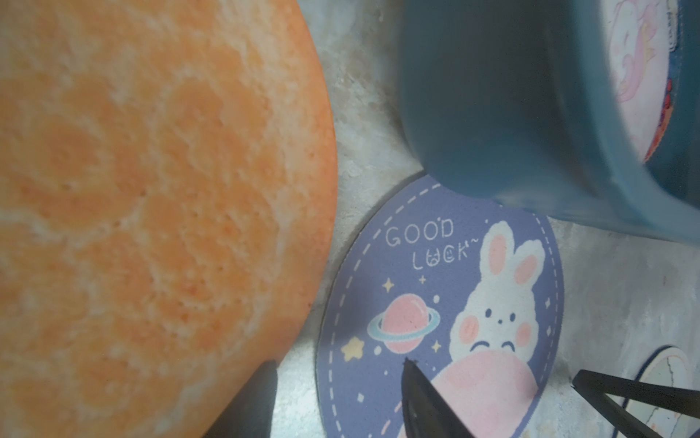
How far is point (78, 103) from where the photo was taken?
2.55 inches

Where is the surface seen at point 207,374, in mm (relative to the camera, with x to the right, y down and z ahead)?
(-46, 47, 82)

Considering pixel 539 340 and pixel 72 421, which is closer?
pixel 72 421

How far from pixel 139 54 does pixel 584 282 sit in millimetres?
271

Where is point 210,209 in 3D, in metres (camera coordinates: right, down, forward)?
(-0.042, -0.005, 0.079)

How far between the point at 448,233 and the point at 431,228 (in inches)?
0.46

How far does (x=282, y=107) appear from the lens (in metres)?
0.086

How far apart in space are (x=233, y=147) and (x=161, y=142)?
0.77 inches

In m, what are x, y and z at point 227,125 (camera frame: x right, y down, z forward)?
(-0.037, -0.030, 0.079)

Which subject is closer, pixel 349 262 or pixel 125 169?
pixel 125 169

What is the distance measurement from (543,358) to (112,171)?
245 millimetres

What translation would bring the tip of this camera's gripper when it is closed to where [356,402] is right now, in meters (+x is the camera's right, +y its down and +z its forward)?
(0.006, 0.026, 0.017)

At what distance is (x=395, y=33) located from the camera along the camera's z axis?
105 millimetres

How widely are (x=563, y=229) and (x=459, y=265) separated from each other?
93 mm

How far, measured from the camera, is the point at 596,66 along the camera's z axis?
0.136 ft

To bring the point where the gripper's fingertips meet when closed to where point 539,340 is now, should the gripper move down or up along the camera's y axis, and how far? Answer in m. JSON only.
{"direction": "down", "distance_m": 0.021}

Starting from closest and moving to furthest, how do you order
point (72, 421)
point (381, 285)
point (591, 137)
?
point (591, 137), point (72, 421), point (381, 285)

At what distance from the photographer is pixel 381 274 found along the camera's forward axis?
0.111m

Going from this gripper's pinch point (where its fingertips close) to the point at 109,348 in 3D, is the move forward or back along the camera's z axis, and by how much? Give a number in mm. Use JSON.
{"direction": "back", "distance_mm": 24}

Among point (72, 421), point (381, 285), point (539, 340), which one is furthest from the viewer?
point (539, 340)

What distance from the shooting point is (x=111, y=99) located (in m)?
0.067

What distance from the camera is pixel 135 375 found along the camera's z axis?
0.243 feet

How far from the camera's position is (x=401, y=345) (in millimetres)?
119

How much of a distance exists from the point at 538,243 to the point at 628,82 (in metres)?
0.104

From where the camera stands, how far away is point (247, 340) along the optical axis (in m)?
0.086

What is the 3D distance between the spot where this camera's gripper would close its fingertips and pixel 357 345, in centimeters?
1.6

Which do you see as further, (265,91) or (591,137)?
(265,91)
